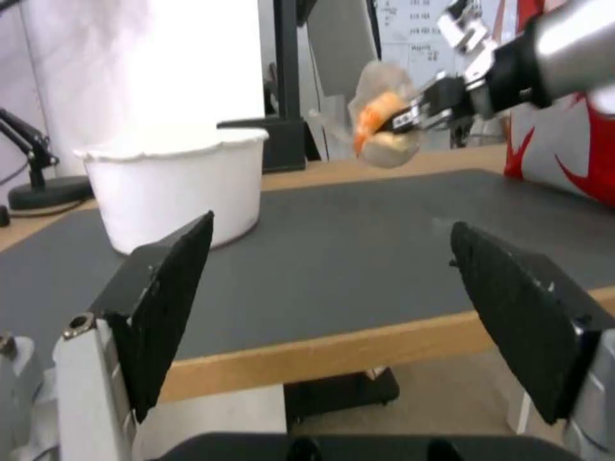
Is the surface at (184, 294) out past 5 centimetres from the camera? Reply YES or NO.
YES
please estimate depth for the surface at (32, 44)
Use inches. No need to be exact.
29 inches
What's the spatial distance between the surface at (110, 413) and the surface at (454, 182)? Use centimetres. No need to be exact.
60 centimetres
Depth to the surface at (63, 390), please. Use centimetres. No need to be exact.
6 centimetres
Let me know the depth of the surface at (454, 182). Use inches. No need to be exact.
22 inches
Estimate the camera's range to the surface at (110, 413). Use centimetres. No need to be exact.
6 centimetres
